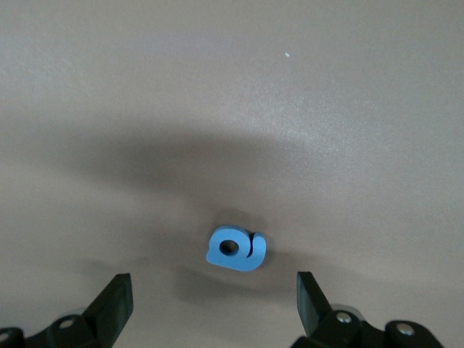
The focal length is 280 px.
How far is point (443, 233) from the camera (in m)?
0.162
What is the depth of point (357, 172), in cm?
15.9
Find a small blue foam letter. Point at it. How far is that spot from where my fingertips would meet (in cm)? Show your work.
Where the fingertips would meet: at (215, 277), depth ≈ 16.4 cm
Small blue foam letter: at (245, 257), depth ≈ 16.2 cm
Ahead = object depth − fingertip depth = 16.2 − 16.4 = -0.2 cm
Right of the fingertips ≈ 1.8 cm
Down from the fingertips ≈ -1.2 cm
Straight-line distance = √(ahead² + right² + down²) = √((-0.2)² + 1.8² + (-1.2)²) = 2.2 cm
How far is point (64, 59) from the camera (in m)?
0.155
